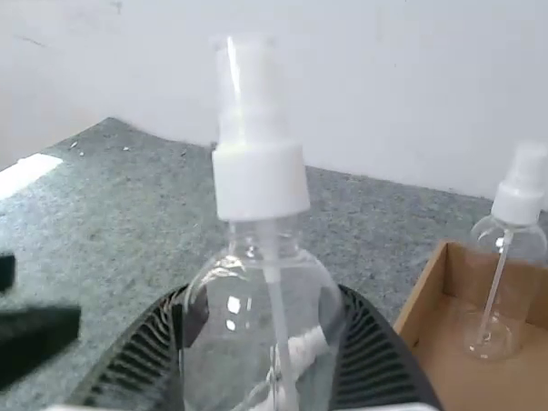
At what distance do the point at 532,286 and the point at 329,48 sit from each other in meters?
0.371

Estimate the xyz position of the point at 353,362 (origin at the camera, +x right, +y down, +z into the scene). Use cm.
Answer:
(1.8, 3.5, 9.2)

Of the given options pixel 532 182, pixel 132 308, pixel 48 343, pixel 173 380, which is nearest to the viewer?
pixel 173 380

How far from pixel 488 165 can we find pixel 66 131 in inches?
30.61

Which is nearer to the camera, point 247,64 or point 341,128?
point 247,64

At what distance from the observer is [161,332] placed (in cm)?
9.9

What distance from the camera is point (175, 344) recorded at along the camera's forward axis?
0.320 feet

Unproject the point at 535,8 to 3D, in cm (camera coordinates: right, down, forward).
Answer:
(27.4, -20.6, 42.6)

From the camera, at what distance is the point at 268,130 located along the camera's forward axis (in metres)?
0.106

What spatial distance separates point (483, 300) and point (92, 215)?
455 millimetres

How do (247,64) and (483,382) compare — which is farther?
(483,382)

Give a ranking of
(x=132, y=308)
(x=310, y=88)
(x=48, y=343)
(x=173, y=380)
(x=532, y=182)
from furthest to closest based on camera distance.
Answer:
(x=310, y=88) > (x=132, y=308) > (x=532, y=182) > (x=48, y=343) > (x=173, y=380)

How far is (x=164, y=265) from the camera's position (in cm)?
46.1

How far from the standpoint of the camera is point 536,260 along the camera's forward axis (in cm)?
29.6

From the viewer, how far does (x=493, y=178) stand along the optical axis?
0.528 m

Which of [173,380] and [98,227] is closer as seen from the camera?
[173,380]

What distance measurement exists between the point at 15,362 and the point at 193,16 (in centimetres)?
54.6

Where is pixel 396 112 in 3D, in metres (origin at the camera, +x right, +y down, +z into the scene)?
(0.162, -0.123, 0.540)

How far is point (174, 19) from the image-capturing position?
0.610m

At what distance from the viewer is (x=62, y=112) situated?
2.731 feet

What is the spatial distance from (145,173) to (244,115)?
0.534 meters

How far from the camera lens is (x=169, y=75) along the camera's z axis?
66.9 cm

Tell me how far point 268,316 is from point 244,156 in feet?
0.133
